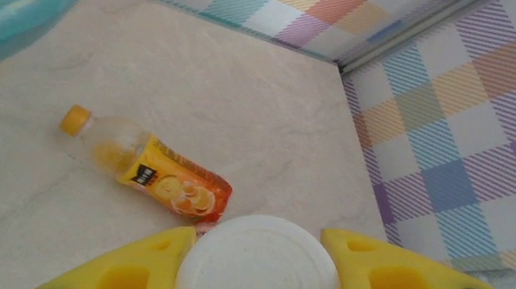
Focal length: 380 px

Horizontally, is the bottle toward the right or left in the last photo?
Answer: left
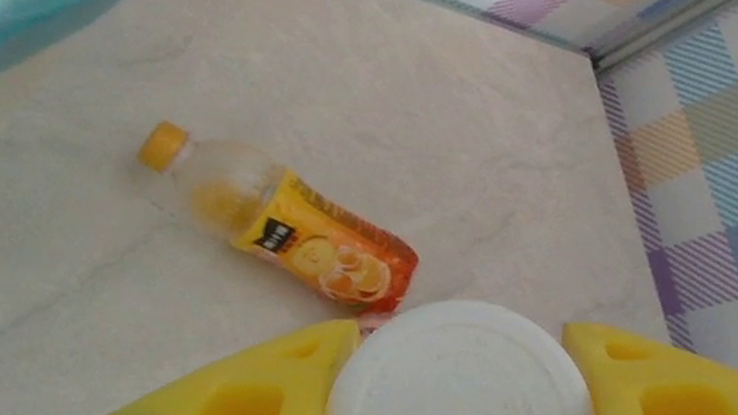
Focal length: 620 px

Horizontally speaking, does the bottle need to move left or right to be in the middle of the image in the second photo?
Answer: right
